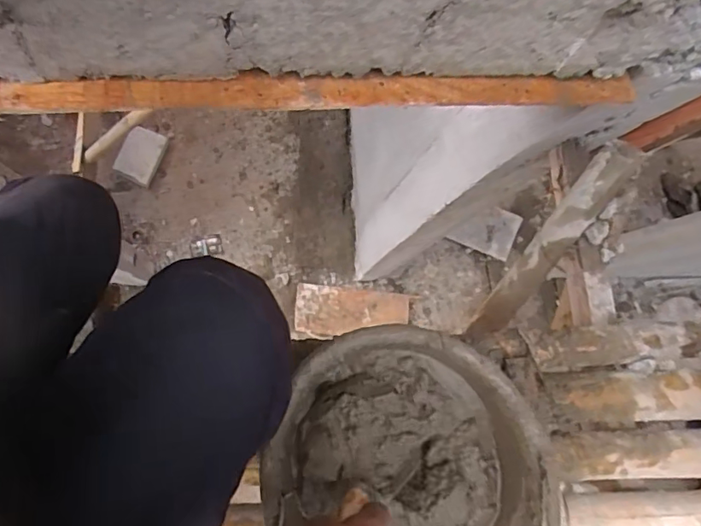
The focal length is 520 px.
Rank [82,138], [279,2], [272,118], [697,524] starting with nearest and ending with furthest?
[279,2]
[697,524]
[82,138]
[272,118]

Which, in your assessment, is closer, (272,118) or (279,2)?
(279,2)

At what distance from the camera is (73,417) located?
0.386 m

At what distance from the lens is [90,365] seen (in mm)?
409

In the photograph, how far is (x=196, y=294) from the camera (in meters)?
0.420

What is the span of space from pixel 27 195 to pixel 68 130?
223.9 cm

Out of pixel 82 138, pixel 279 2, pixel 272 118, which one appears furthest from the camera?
pixel 272 118

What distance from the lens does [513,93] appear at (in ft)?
2.084

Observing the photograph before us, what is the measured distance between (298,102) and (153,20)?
0.190 m

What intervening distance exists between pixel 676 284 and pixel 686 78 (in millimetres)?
2156

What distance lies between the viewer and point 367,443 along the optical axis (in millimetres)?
573

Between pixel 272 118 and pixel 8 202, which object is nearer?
pixel 8 202

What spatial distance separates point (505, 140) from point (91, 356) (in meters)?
0.789

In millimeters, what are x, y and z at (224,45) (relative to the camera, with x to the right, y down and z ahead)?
(-130, -226, 512)

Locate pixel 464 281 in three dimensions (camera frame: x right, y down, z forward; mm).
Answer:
(514, 73, 2613)

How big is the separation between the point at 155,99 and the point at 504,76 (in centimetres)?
41.0

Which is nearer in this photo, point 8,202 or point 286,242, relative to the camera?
point 8,202

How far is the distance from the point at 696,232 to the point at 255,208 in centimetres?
165.2

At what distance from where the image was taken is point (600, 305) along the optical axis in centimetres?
85.0

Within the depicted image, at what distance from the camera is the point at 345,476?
0.565m

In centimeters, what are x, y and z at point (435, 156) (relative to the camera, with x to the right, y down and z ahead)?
(20.6, -27.1, 134.4)

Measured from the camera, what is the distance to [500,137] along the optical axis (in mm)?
990

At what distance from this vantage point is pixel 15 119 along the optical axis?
7.438 feet
